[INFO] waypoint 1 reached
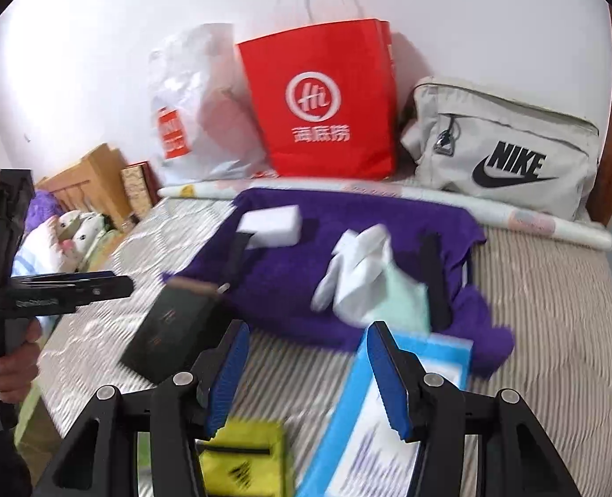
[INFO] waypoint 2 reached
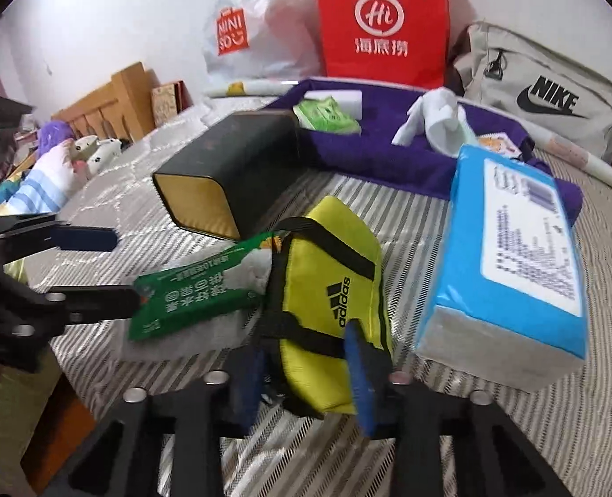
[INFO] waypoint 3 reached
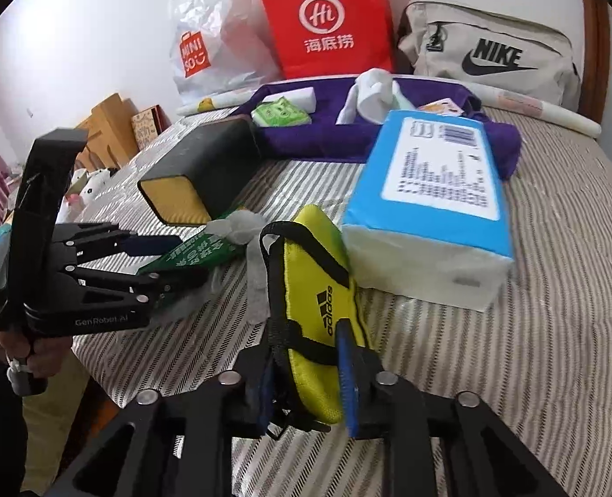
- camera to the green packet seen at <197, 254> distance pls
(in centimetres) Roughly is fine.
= 21
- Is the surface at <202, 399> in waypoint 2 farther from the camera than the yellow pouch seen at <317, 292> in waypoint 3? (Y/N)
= N.
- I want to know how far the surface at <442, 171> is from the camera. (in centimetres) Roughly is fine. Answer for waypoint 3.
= 14
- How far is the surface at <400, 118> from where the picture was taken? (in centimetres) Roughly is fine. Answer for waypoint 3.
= 20
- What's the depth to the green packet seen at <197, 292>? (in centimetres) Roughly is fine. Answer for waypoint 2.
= 17
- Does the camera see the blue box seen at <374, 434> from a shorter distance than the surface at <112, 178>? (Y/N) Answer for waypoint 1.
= Y.
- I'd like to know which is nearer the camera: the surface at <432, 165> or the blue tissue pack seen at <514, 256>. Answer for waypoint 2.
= blue tissue pack seen at <514, 256>
